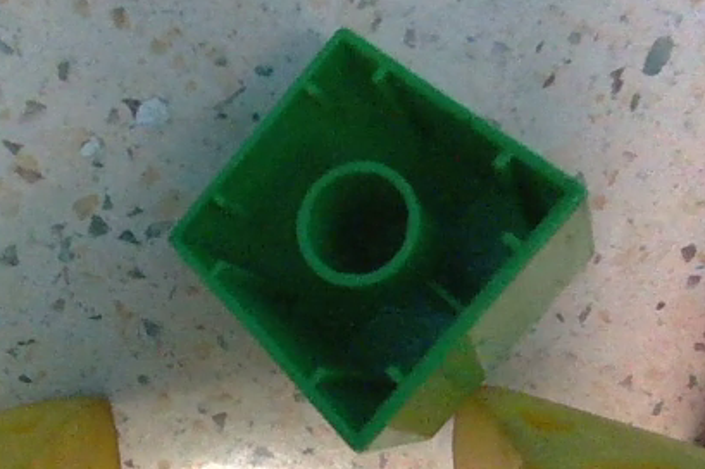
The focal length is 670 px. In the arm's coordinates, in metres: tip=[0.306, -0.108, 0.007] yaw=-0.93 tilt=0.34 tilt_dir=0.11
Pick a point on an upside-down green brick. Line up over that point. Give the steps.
Upside-down green brick: at (371, 254)
Spot straight below the gripper: (275, 420)
Offset right in the image ≈ 0.012 m
Offset up in the image ≈ 0.025 m
Image right, in the arm's axes = (cos(yaw), sin(yaw)) = (cos(-0.93), sin(-0.93)) = (0.598, -0.802)
Image up, in the arm's axes = (-sin(yaw), cos(yaw)) = (0.802, 0.598)
Move = offset right · image right + offset up · image up = 0.012 · (0.598, -0.802) + 0.025 · (0.802, 0.598) = (0.027, 0.005) m
Goal = tip + move = (0.306, -0.108) + (0.027, 0.005) = (0.333, -0.103) m
Length of the move = √(0.027² + 0.005²) = 0.027 m
Already lined up (within 0.02 m)? 0.027 ≥ 0.02, so no
